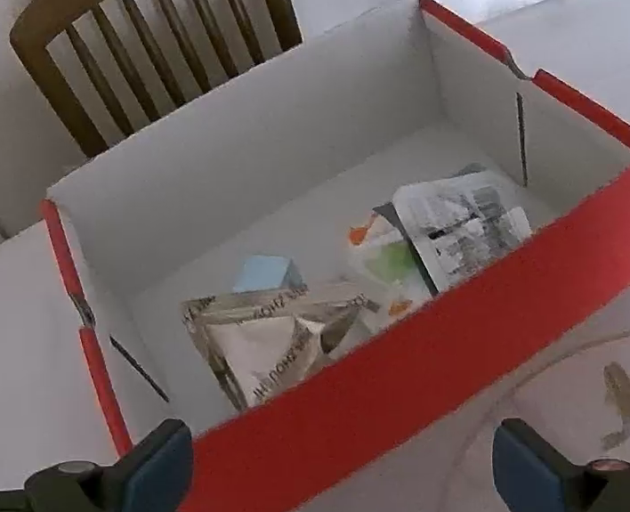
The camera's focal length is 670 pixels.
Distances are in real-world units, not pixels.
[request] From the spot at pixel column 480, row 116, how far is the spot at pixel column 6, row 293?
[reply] approximately 39.2 cm
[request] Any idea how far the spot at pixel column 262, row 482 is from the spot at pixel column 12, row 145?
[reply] approximately 104.8 cm
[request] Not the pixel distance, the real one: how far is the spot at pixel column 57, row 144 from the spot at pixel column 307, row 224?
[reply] approximately 88.2 cm
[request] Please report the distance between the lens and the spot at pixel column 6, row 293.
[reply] approximately 50.5 cm
